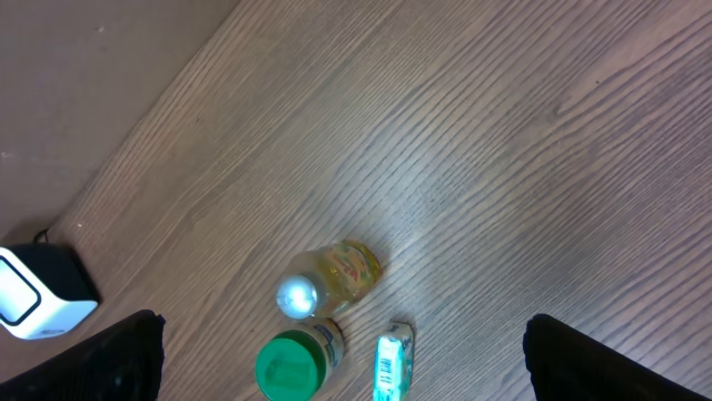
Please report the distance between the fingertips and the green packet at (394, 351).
0.276 m.
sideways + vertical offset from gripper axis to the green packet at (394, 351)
0.039 m to the right / 0.204 m down.
